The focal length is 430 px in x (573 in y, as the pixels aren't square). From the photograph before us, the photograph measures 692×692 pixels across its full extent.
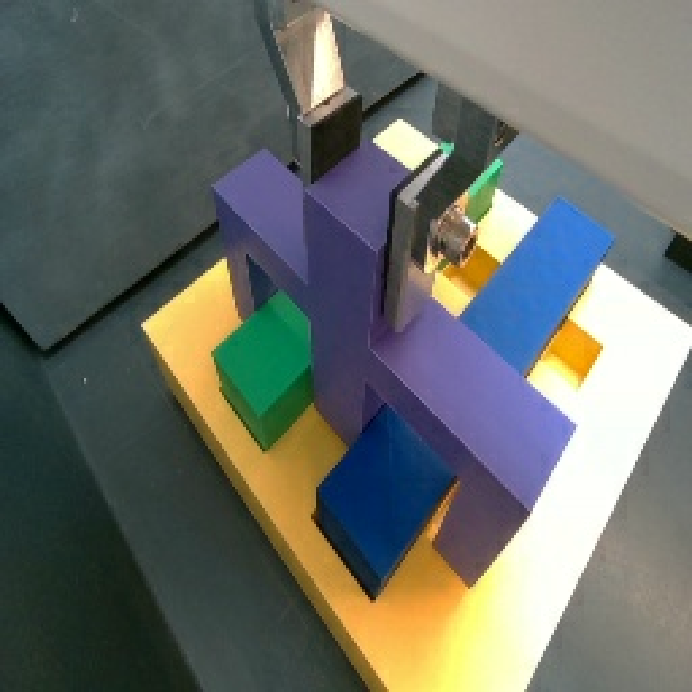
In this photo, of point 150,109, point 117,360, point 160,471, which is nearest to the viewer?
point 160,471

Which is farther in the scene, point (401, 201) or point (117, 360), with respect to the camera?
point (117, 360)

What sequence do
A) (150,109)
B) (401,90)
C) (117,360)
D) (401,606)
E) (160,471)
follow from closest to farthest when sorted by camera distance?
(401,606)
(160,471)
(117,360)
(150,109)
(401,90)

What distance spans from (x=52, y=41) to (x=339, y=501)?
1.009 feet

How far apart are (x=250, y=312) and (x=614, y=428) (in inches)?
7.61

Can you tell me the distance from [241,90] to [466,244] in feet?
1.007

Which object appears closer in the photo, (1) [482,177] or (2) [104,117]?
(1) [482,177]

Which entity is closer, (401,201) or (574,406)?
(401,201)

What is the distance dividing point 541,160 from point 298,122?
1.168 ft

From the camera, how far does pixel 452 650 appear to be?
0.169m

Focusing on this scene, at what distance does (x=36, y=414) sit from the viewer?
24.3cm

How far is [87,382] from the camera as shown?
0.949ft

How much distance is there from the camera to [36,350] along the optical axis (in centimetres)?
30.1

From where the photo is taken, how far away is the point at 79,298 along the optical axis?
302 millimetres

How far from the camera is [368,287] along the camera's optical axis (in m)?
0.130

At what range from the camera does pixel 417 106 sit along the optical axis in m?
0.446

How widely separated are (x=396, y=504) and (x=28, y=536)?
15.1 cm

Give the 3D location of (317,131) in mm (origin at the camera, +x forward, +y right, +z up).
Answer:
(128, -6, 50)

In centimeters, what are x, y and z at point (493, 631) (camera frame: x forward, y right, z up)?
(17.3, 6.4, -8.7)

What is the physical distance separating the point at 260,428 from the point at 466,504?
9.3cm

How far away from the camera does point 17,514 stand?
0.176 meters

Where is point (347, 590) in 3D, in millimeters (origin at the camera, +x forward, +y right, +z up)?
(179, 4, -77)

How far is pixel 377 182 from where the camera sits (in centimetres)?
13.6
